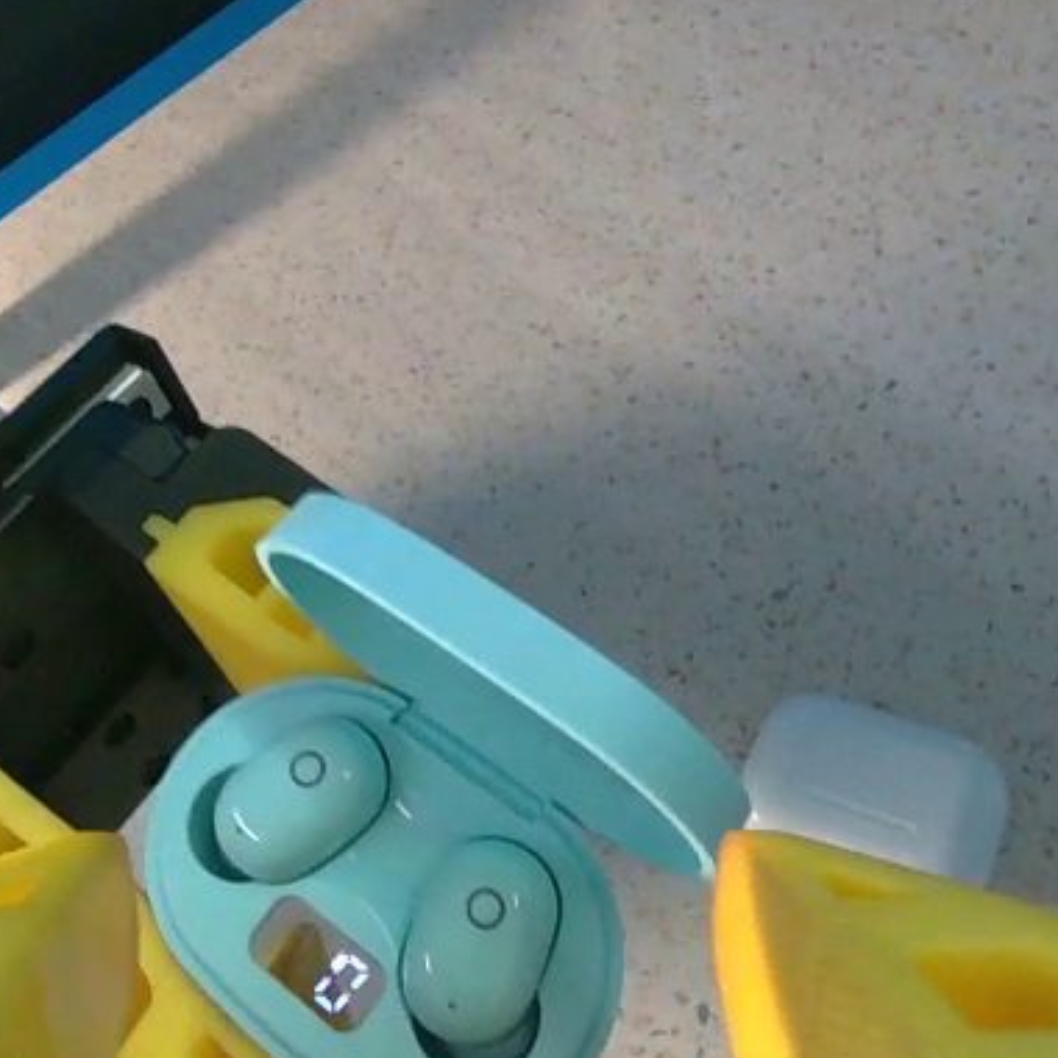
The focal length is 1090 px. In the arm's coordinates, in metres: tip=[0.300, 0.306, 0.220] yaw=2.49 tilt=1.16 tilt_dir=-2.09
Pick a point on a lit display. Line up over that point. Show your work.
Lit display: pixel (343, 975)
Spot straight below the gripper: (500, 972)
Offset right in the image ≈ -0.018 m
Offset up in the image ≈ 0.001 m
Image right, in the arm's axes = (cos(yaw), sin(yaw)) = (cos(2.49), sin(2.49)) = (-0.795, 0.606)
Image up, in the arm's axes = (-sin(yaw), cos(yaw)) = (-0.606, -0.795)
Move = offset right · image right + offset up · image up = -0.018 · (-0.795, 0.606) + 0.001 · (-0.606, -0.795) = (0.014, -0.012) m
New position = tip + move = (0.300, 0.306) + (0.014, -0.012) = (0.314, 0.294) m
Distance to move = √(0.014² + (-0.012)²) = 0.018 m
Lined up to begin with (within 0.02 m)? 0.018 < 0.02, so yes
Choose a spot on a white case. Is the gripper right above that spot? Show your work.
White case: pixel (872, 786)
Spot straight below the gripper: (500, 972)
Offset right in the image ≈ 0.057 m
Offset up in the image ≈ 0.077 m
Image right, in the arm's axes = (cos(yaw), sin(yaw)) = (cos(2.49), sin(2.49)) = (-0.795, 0.606)
Image up, in the arm's axes = (-sin(yaw), cos(yaw)) = (-0.606, -0.795)
Move = offset right · image right + offset up · image up = 0.057 · (-0.795, 0.606) + 0.077 · (-0.606, -0.795) = (-0.092, -0.027) m
New position = tip + move = (0.300, 0.306) + (-0.092, -0.027) = (0.208, 0.279) m
Distance to move = √((-0.092)² + (-0.027)²) = 0.096 m
Lined up (within 0.02 m)? 0.096 ≥ 0.02, so no
